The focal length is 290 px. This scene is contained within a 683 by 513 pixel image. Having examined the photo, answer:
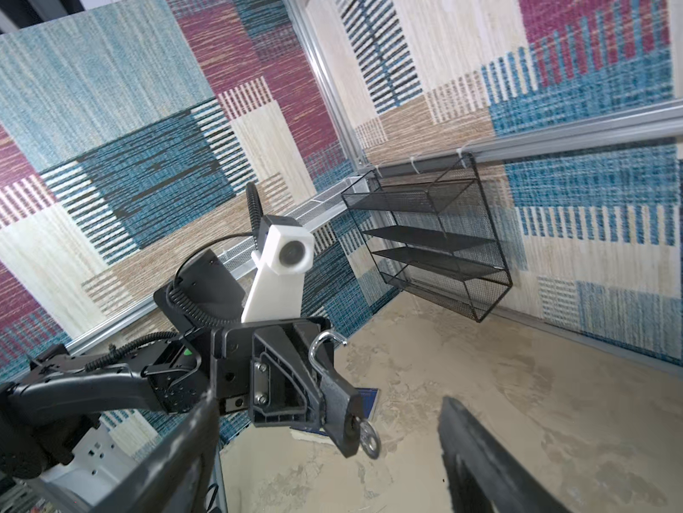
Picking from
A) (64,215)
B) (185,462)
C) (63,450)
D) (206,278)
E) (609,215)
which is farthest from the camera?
(64,215)

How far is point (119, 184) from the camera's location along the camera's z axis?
2.030 ft

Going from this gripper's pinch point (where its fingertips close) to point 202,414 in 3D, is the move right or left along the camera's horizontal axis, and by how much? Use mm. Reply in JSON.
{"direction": "left", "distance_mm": 35}

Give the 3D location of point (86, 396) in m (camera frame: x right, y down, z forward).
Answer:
(-0.290, 0.148, 0.316)

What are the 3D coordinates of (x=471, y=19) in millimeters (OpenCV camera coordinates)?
(203, -346, 456)

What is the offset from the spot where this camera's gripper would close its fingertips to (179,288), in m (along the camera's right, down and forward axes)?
(-0.147, -0.022, 0.170)

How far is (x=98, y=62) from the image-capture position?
22.62 inches

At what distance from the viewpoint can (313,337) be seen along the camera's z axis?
21.4cm

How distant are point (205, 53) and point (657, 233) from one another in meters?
0.912

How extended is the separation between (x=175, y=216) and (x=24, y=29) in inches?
15.96

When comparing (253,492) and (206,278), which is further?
(253,492)

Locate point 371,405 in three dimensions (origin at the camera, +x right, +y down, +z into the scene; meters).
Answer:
(0.065, 0.307, 0.643)

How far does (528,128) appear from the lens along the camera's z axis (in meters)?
0.482

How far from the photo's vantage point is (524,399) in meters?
0.528

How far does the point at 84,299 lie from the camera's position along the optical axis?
2.017ft

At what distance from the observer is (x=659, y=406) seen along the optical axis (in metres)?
0.443

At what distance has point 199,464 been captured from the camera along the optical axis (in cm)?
8.1

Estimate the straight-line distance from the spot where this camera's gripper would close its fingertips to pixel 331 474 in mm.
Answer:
581

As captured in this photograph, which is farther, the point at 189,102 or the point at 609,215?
the point at 189,102

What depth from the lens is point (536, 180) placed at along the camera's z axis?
1.712 ft

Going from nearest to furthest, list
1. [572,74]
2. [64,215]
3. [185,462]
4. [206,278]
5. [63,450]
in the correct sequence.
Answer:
[185,462]
[206,278]
[63,450]
[572,74]
[64,215]

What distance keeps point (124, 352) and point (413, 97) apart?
2.154 feet

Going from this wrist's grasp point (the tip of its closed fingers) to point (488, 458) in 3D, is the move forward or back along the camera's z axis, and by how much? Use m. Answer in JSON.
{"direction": "back", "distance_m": 0.025}

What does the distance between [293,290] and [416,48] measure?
21.18 inches

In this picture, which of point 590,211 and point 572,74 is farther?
point 590,211

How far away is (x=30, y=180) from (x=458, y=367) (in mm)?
953

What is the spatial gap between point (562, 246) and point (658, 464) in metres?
0.310
